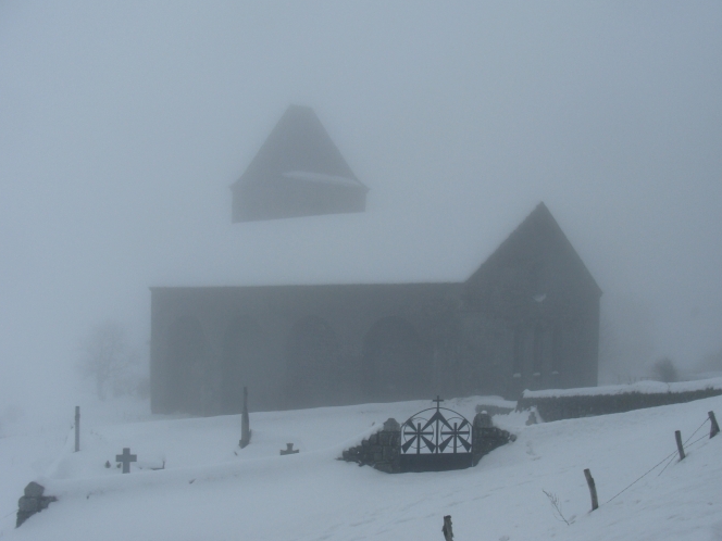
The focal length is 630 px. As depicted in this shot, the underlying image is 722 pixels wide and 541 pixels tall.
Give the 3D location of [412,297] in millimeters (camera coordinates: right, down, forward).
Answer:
(1861, 962, 22791)

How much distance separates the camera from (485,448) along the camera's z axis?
42.3 ft

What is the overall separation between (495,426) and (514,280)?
1101 cm

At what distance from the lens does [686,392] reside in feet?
48.0

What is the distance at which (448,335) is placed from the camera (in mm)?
22845

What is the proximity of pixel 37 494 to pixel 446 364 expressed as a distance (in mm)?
14690

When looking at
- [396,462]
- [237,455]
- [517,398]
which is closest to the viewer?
[396,462]

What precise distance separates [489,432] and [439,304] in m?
10.1

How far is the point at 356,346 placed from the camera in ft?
75.6

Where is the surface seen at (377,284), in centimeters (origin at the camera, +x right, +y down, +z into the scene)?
(61, 50, 2287)

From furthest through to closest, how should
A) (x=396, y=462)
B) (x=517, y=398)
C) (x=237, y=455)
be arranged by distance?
(x=517, y=398), (x=237, y=455), (x=396, y=462)

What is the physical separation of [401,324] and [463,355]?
2.49m

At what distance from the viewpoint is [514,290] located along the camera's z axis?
23338 millimetres

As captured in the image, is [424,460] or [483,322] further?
[483,322]

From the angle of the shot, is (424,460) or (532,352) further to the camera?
(532,352)

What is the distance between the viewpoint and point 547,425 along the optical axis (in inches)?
524

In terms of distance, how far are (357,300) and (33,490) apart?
13.5 metres

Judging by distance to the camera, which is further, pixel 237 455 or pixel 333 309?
pixel 333 309

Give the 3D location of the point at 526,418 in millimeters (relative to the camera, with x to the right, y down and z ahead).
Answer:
(4754, 4256, 18145)

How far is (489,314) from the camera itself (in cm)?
2296

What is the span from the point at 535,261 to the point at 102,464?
1620cm

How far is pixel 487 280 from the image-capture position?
2303 cm

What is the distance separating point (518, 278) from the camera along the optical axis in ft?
76.8
